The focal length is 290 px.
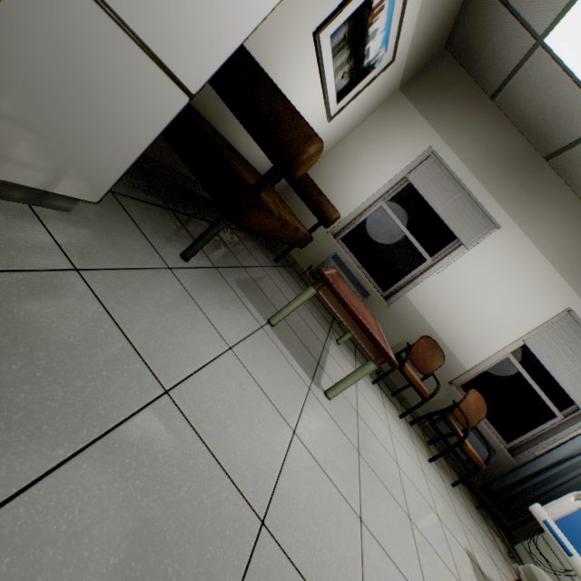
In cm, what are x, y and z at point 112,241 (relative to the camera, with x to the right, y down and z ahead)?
(-75, -21, 121)

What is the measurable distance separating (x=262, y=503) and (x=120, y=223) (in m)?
1.29

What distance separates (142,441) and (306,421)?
3.18 ft

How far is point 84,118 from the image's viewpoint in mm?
810

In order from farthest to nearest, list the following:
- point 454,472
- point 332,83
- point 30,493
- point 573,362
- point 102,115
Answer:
1. point 454,472
2. point 573,362
3. point 332,83
4. point 102,115
5. point 30,493

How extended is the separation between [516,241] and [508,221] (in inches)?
10.9

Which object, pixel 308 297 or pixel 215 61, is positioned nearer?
pixel 215 61

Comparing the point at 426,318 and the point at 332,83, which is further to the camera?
the point at 426,318

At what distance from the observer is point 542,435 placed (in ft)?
12.9

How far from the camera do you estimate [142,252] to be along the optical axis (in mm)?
1344

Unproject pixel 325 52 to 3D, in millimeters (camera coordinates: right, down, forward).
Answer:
(275, -1873, 2283)

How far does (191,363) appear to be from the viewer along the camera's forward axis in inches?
43.7

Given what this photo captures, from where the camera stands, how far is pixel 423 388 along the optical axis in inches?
132

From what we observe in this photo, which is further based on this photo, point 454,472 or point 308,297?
point 454,472

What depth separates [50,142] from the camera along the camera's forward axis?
802mm

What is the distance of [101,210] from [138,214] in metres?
0.26

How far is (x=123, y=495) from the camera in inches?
25.4

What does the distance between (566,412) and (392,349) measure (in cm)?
242

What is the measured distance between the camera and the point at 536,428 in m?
3.97

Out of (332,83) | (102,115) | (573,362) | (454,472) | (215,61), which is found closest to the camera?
(102,115)

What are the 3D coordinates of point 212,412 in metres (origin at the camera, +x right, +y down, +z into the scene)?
(-0.28, 0.43, 1.03)

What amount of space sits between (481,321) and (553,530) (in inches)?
97.6

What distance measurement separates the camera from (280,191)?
413cm
